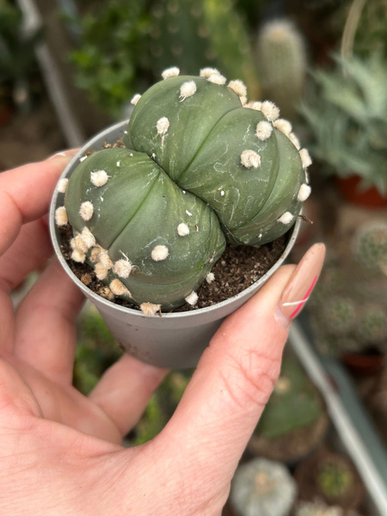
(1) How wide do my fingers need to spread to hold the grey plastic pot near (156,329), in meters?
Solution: 0.058
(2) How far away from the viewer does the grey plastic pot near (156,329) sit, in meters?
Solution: 0.181
